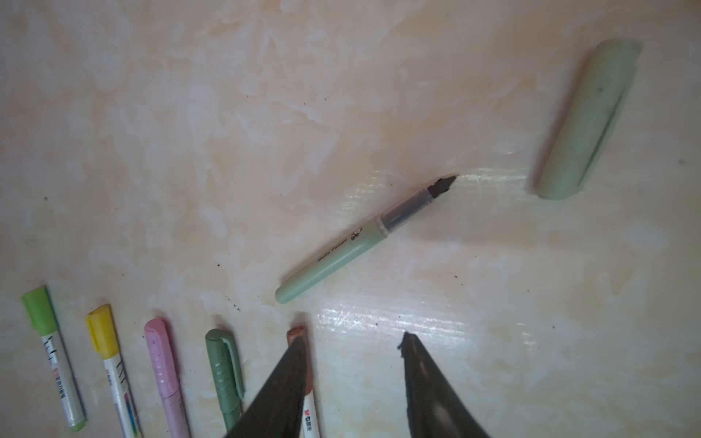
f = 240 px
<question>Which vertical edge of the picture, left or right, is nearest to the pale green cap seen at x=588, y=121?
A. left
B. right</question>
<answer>B</answer>
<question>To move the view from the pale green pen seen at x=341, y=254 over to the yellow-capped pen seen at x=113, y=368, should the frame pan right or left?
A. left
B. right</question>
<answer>A</answer>
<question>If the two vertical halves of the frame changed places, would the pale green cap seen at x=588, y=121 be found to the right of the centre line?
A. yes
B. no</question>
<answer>B</answer>
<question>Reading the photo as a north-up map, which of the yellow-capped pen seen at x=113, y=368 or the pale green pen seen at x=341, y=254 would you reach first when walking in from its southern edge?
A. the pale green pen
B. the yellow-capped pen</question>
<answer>B</answer>
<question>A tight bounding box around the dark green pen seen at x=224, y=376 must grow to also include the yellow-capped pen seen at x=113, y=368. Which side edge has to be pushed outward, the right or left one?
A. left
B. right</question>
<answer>A</answer>
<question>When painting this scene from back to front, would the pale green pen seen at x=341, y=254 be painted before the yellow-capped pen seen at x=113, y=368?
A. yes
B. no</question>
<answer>B</answer>
